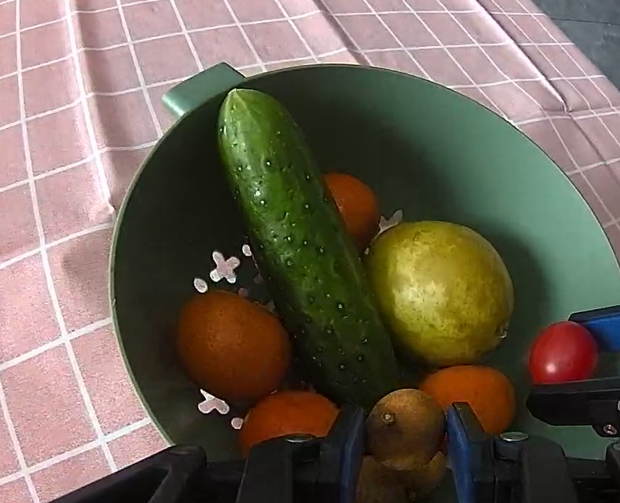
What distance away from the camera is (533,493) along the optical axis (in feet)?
0.236

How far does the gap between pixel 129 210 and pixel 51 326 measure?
91 millimetres

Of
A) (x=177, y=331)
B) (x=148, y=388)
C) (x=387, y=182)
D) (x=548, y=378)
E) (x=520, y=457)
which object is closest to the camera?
(x=520, y=457)

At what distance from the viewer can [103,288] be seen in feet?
0.753

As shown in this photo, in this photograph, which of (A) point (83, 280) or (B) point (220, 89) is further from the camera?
(A) point (83, 280)

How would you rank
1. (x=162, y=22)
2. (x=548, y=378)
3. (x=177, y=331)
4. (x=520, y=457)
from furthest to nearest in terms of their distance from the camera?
(x=162, y=22)
(x=177, y=331)
(x=548, y=378)
(x=520, y=457)

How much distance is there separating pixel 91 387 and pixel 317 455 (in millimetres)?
140

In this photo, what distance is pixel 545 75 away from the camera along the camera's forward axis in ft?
1.349

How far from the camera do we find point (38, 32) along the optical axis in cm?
30.8

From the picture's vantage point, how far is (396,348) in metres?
0.215

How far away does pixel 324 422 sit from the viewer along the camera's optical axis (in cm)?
18.2

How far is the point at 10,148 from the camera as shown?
25.9 centimetres

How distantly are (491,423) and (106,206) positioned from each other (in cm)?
20.5

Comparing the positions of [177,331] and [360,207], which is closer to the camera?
[177,331]

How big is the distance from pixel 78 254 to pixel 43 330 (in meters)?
0.040

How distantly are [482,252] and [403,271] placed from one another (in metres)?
0.034

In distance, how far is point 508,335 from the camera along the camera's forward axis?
0.244 m

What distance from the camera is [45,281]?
22.5 cm

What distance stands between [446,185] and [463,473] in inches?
7.03

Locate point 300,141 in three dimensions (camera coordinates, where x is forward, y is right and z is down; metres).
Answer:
(0.195, -0.004, -0.041)

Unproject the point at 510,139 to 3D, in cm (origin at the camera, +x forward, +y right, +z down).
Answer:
(22.7, 9.1, -5.4)

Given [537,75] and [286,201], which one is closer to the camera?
[286,201]

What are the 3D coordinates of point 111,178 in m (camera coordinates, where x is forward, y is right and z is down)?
(0.256, -0.104, -0.039)
